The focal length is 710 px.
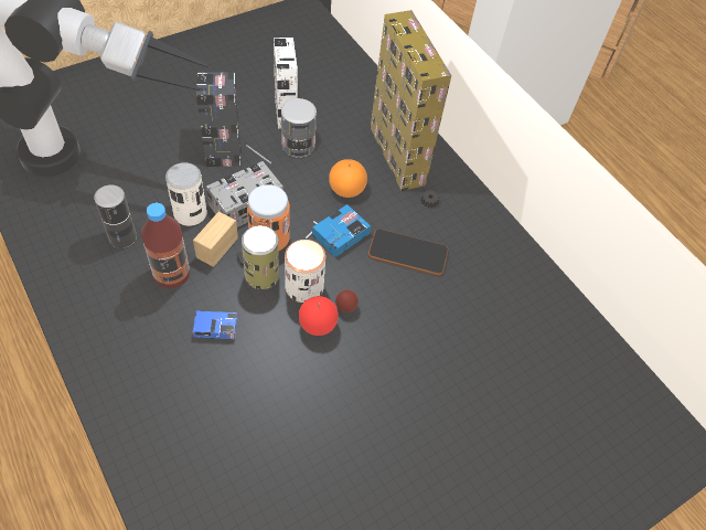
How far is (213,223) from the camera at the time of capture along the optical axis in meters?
1.36

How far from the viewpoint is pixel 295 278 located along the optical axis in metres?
1.28

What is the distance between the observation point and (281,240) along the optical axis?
1.38 meters

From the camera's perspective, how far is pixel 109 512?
75.54 inches

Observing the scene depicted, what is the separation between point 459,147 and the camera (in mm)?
1717

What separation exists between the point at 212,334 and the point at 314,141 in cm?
51.0

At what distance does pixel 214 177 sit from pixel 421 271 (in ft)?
1.59

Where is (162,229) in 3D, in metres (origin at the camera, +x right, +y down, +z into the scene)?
(-0.327, -0.062, 1.216)

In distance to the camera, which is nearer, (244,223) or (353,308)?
(353,308)

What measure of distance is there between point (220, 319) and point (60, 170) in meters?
0.50

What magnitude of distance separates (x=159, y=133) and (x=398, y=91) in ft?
1.80

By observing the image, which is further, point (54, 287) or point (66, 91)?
point (66, 91)

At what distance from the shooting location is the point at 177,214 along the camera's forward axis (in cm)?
140.1

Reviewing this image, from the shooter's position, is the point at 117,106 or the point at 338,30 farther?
the point at 338,30

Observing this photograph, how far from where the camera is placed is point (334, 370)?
1.27 meters

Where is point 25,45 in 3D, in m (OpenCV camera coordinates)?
(-0.552, -0.369, 1.193)

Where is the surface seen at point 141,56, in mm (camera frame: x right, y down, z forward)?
(-361, -355, 1207)

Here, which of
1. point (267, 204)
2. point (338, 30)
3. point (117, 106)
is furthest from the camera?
point (338, 30)

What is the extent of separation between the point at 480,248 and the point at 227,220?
512 mm

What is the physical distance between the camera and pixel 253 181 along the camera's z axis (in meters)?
1.42

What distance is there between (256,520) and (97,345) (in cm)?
42.7

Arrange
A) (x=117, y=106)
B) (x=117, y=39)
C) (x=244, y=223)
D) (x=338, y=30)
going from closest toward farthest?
(x=117, y=39) → (x=244, y=223) → (x=117, y=106) → (x=338, y=30)

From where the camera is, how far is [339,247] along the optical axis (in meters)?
1.39
